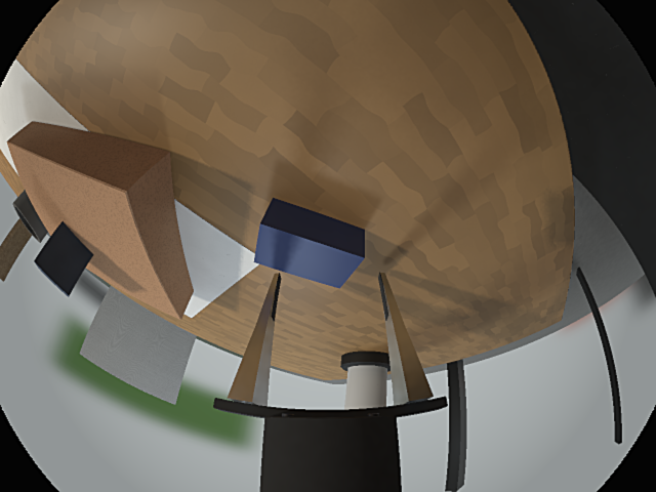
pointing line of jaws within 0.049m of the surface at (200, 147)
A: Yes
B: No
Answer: B: No
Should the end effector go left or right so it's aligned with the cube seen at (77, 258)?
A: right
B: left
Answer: B: left
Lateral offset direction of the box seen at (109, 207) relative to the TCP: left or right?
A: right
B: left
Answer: B: left
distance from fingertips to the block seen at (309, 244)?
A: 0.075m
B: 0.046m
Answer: B: 0.046m
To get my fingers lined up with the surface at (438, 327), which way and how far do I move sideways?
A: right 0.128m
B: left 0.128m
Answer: A: right 0.128m
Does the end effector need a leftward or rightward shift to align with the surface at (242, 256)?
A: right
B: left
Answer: B: left
